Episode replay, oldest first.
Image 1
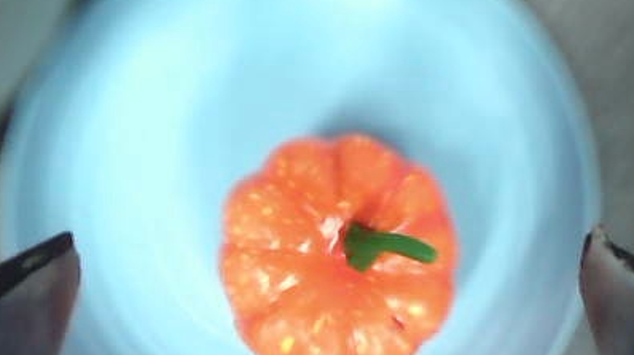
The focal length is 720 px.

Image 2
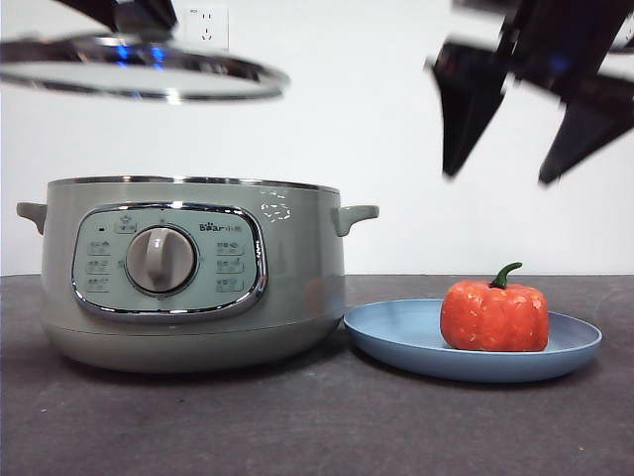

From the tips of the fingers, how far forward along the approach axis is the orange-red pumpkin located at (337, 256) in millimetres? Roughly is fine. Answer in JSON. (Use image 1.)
{"value_mm": 65}
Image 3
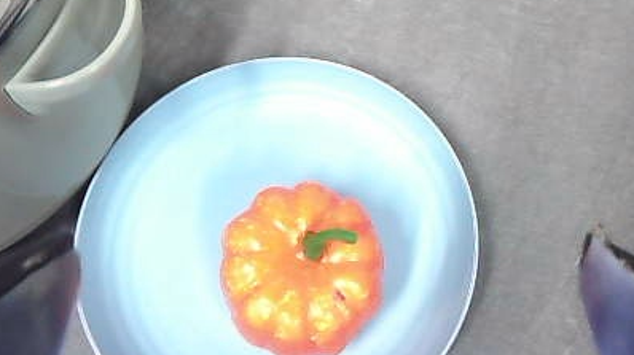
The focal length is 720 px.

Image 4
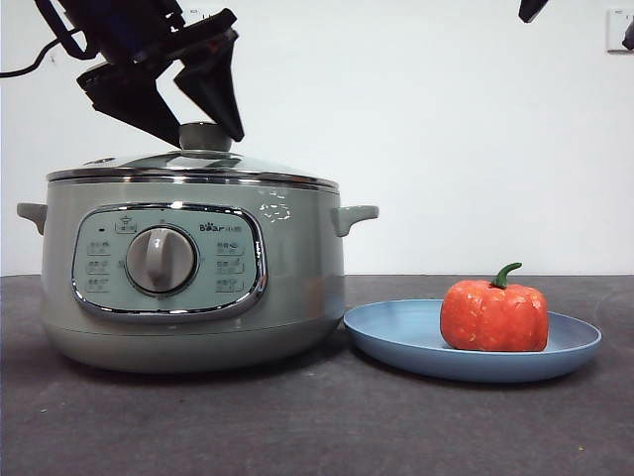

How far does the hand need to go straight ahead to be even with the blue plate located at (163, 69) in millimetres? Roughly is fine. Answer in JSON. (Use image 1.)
{"value_mm": 148}
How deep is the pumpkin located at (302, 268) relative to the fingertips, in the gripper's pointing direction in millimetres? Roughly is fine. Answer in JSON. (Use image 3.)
{"value_mm": 154}
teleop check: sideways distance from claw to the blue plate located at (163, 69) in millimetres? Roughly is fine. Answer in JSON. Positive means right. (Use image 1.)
{"right_mm": -65}
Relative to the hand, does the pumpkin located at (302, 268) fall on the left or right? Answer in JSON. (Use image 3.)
{"value": "left"}
